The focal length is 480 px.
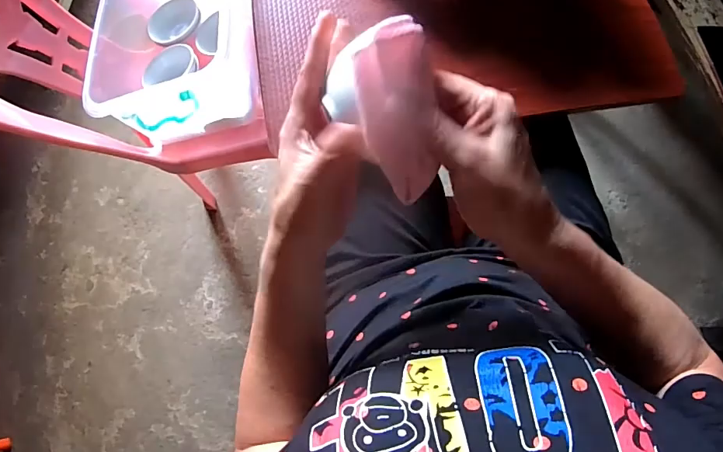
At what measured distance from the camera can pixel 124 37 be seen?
28.89 inches

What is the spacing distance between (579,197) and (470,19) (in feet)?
0.92

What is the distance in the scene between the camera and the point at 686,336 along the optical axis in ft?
0.98

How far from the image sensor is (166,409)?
3.532ft

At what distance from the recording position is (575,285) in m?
0.29

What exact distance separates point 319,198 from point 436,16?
0.42 metres

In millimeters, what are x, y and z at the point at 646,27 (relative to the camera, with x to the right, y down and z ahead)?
(408, -294, 559)

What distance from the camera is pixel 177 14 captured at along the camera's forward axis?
75.9 centimetres

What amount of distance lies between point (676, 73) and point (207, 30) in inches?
29.28

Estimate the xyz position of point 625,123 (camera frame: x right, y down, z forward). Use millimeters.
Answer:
(705, -284, 1123)

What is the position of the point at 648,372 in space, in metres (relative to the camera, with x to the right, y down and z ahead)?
(0.217, 0.108, 0.301)

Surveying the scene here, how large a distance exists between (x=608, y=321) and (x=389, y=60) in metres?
0.23

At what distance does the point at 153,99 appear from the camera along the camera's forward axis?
62.5 centimetres

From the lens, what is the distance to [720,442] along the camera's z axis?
203mm

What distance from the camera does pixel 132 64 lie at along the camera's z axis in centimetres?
75.1

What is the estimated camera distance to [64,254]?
3.997 ft
